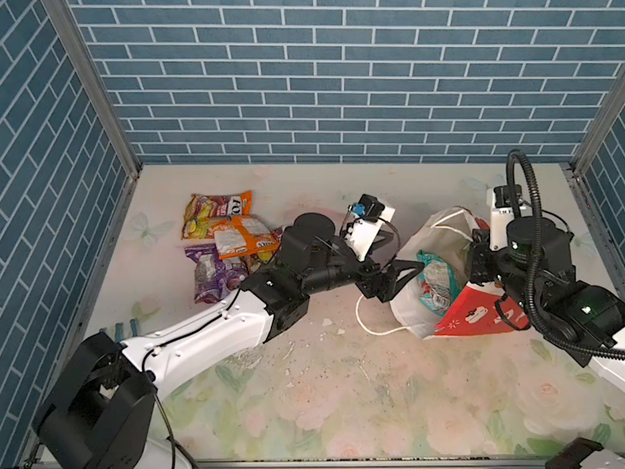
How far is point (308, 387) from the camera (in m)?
0.874
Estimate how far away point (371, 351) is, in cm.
91.8
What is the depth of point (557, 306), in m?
0.549
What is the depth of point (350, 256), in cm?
69.9
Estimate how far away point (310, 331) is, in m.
0.951
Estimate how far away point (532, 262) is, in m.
0.560
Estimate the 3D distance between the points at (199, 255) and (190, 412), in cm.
31.2
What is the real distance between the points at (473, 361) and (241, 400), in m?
0.445
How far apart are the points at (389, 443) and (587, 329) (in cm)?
44.8
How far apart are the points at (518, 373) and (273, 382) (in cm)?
46.3
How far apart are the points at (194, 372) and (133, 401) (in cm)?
10.0
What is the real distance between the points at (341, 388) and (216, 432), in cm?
23.2
